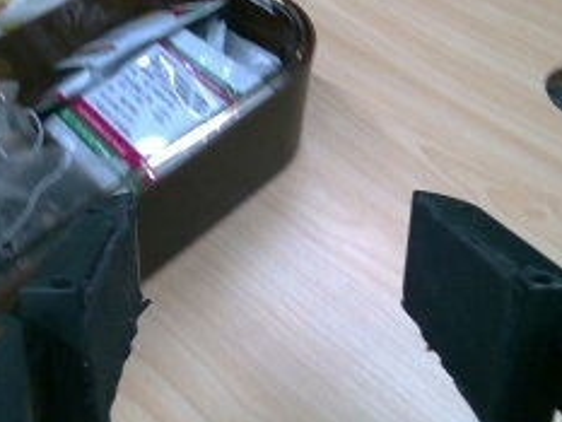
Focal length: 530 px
Question: How far does the spot at pixel (317, 271) lie from the point of view of this shot?
Answer: 243 mm

Question: What is the distance between the camera and the spot at pixel (191, 162)?
Answer: 199 mm

Question: Which is nearer to us in this shot, the spot at pixel (249, 336) or the spot at pixel (418, 249)?
Answer: the spot at pixel (418, 249)

